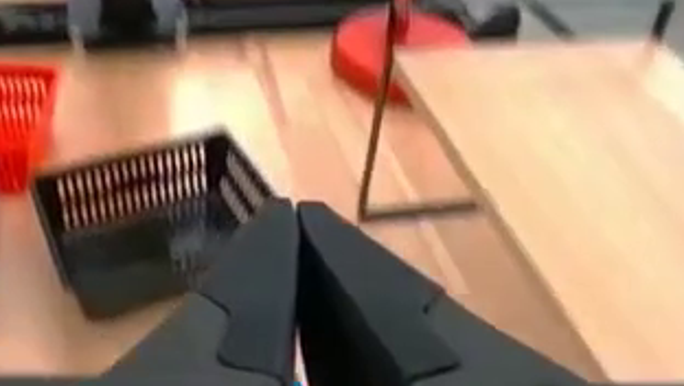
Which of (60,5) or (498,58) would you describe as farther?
(60,5)

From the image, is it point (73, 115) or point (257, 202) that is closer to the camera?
point (257, 202)

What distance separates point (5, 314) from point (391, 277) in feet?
1.404

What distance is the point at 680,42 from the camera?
2859 millimetres

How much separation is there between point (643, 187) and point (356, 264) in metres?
0.342

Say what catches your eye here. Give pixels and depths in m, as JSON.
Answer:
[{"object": "tilted black basket", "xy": [154, 216], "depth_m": 0.517}]

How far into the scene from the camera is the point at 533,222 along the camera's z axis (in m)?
0.365

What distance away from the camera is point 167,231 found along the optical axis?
1.666 ft

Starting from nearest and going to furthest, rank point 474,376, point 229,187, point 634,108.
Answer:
point 474,376, point 634,108, point 229,187

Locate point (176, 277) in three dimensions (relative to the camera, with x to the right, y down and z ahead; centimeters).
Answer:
(-10.9, 5.5, 46.1)

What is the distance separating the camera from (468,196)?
58.5cm

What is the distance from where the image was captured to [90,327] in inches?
17.61

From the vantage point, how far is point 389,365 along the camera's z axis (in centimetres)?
6.7

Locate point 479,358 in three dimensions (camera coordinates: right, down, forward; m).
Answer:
(0.012, 0.015, 0.068)

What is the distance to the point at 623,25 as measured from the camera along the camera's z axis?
288.8cm

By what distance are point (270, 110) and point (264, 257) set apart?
22.33 inches

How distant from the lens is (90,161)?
1.567ft

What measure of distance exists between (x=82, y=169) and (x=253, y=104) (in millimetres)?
214
